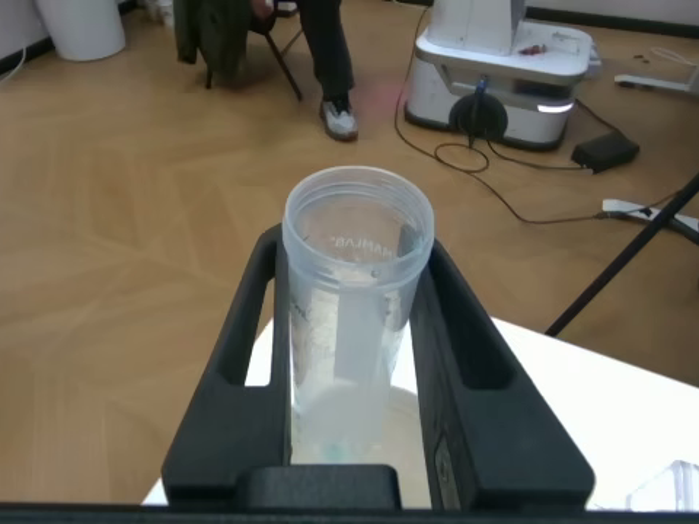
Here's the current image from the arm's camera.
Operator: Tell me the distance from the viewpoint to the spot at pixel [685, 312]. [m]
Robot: 1.28
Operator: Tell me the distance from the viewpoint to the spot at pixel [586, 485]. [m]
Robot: 0.07
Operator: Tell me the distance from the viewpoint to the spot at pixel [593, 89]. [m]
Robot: 2.12
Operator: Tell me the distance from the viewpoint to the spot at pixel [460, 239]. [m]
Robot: 1.42
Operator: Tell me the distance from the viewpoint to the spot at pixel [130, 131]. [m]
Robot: 1.77
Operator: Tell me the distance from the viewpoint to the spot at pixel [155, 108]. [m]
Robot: 1.90
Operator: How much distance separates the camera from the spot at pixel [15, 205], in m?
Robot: 1.44
